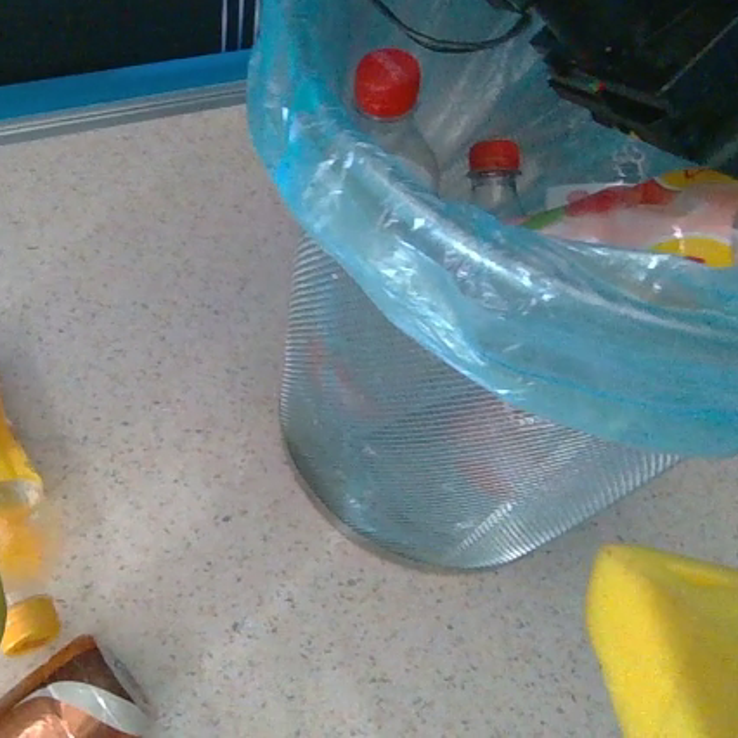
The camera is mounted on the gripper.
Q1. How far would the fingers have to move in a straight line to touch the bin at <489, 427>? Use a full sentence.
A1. From the end effector fingertips to the bin at <489, 427> it is 18.7 centimeters.

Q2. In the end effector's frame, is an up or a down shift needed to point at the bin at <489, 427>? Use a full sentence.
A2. In gripper coordinates, the vertical direction toward the bin at <489, 427> is down.

